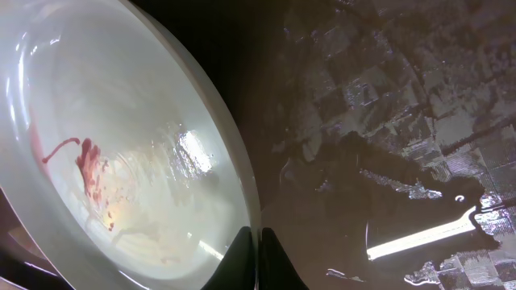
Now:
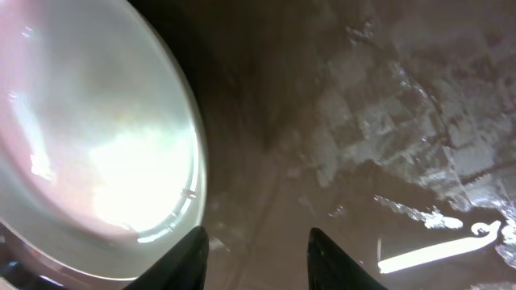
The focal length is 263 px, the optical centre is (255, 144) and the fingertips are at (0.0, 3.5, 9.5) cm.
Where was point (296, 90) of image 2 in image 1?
[280, 62]
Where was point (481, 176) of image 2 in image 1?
[461, 146]
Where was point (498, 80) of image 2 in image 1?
[478, 48]
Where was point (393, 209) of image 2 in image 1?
[378, 182]
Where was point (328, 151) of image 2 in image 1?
[313, 125]
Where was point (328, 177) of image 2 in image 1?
[313, 151]
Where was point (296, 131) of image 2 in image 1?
[280, 105]
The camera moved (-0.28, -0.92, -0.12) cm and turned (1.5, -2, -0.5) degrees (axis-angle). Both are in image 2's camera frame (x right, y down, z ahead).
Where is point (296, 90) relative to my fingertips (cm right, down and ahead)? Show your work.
Match in image 1: (280, 62)
Lens distortion: small
Corrected for the turn = (280, 62) rotated by (-1.5, 2, 0.5) degrees = (290, 69)
Parallax in y = 69 − 90 = -21 px
Pixels from centre = 69 − 144 = -75 px
Depth = (focal length × move down − pixels from centre × move ahead) / parallax = (263 × (-0.92) − (-75) × (-0.12)) / (-21) = (-241.96 − 9) / (-21) = -250.96 / (-21) = 12.0 cm
Right of the camera = (x − centre x) × depth / focal length = (296 − 255) × 12.0 / 263 = 1.9 cm
Down from the camera = (y − centre y) × depth / focal length = (90 − 144) × 12.0 / 263 = -2.5 cm
From the fingertips = (right, down, depth) − fingertips = (1.9, -2.5, 12.0) − (0.0, 3.5, 9.5) = (1.9, -6.0, 2.5) cm
Between the fingers? no
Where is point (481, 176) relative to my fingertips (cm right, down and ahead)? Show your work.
Match in image 1: (461, 146)
Lens distortion: small
Corrected for the turn = (461, 146) rotated by (-1.5, 2, 0.5) degrees = (476, 155)
Parallax in y = 155 − 176 = -21 px
Pixels from centre = 155 − 144 = 11 px
Depth = (focal length × move down − pixels from centre × move ahead) / parallax = (263 × (-0.92) − 11 × (-0.12)) / (-21) = (-241.96 − (-1.32)) / (-21) = -240.64 / (-21) = 11.5 cm
Right of the camera ≈ 10.0 cm
Down from the camera ≈ 1.5 cm
From the fingertips = (right, down, depth) − fingertips = (10.0, 1.5, 11.5) − (0.0, 3.5, 9.5) = (10.0, -2.0, 2.0) cm
Between the fingers? no
